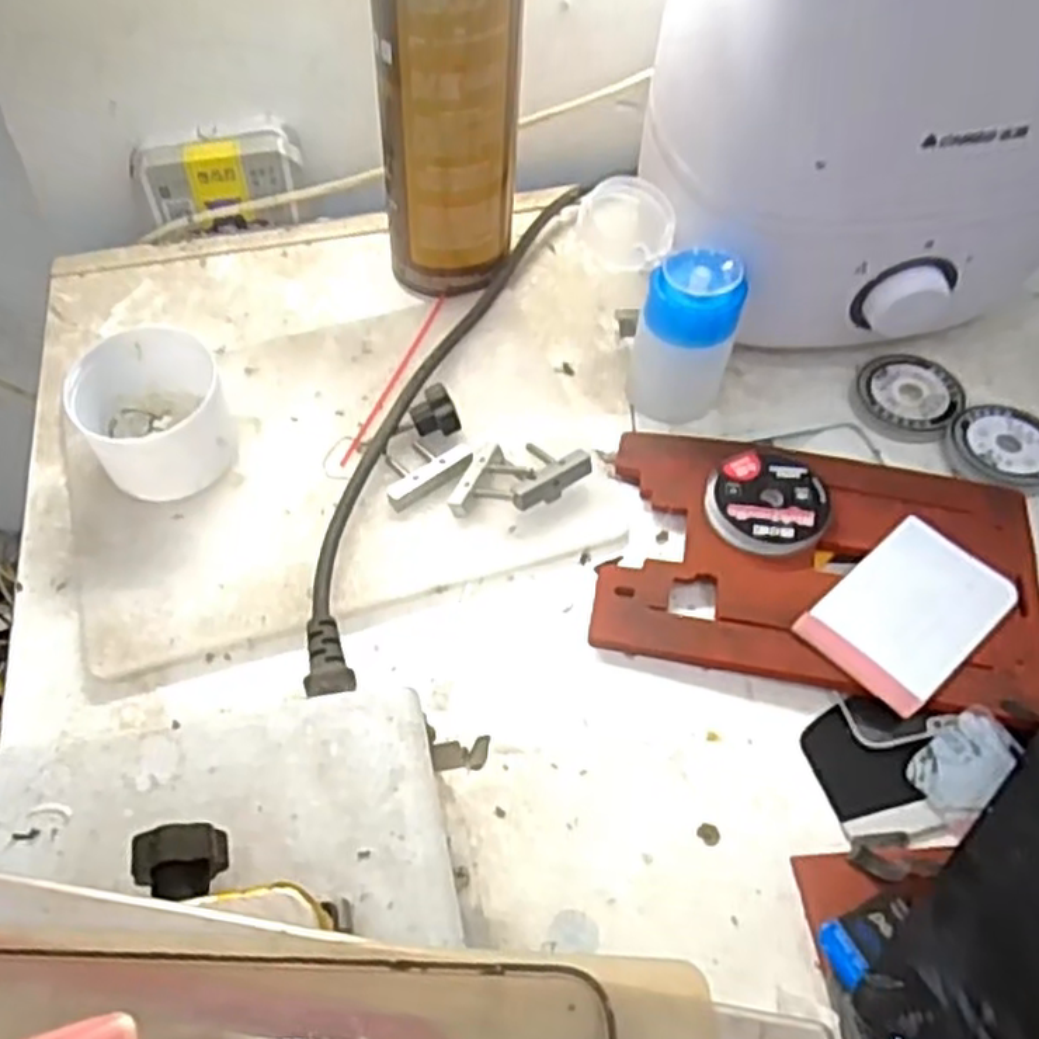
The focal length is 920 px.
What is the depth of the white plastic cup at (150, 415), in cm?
41.6
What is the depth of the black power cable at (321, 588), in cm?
42.3
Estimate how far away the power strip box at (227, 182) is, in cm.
51.1
